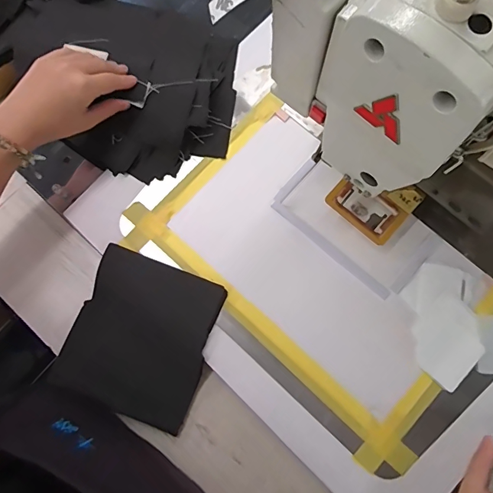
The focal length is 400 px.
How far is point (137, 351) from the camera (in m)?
0.427
